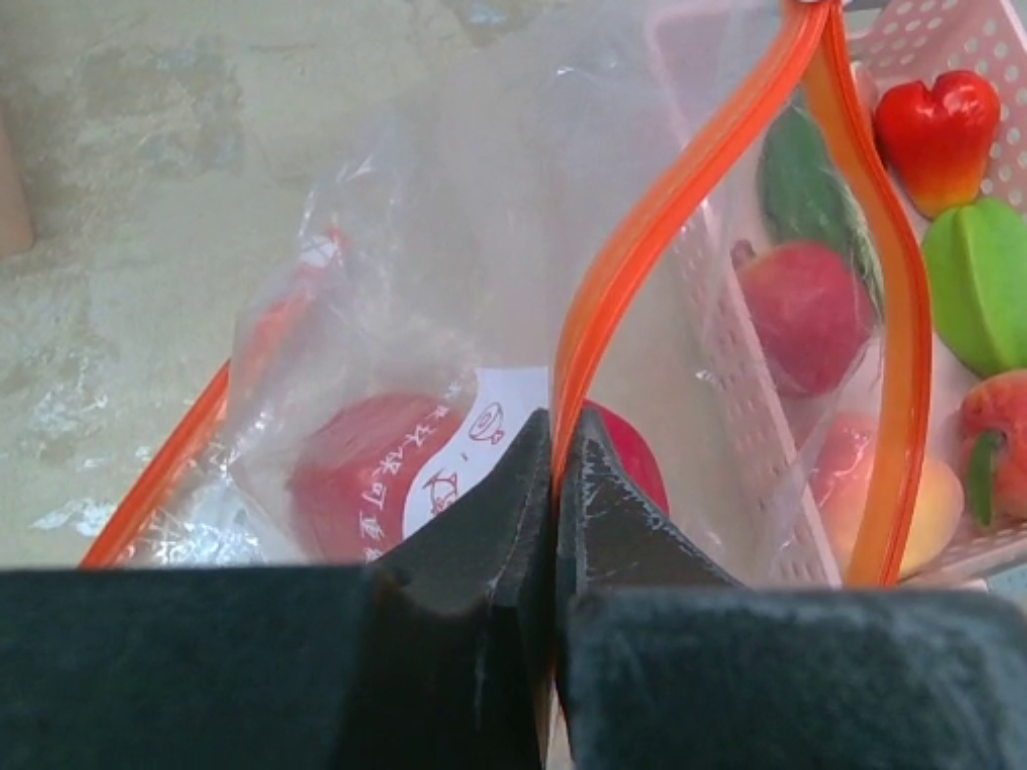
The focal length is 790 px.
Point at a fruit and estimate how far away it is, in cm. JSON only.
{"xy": [991, 285], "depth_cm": 40.2}
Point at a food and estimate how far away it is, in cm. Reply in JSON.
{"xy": [937, 132], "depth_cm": 41.7}
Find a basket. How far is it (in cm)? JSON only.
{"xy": [947, 21], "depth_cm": 45.2}
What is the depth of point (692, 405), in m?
0.397
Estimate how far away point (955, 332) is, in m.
0.420
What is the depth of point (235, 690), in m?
0.031
